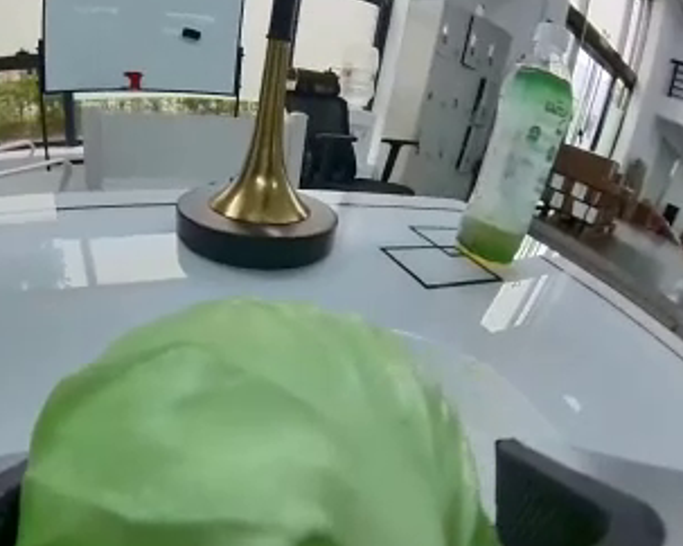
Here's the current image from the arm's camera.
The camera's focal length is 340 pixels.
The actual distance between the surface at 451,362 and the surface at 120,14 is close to 233.7 cm.
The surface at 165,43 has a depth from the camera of 163.2 cm.
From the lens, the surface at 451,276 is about 28.2 cm away.
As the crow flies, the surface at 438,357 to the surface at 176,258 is 17.6 cm.
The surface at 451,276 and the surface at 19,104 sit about 314.2 cm from each other.
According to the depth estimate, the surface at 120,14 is 141.3 cm from the camera.
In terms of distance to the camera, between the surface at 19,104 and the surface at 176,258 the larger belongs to the surface at 19,104.
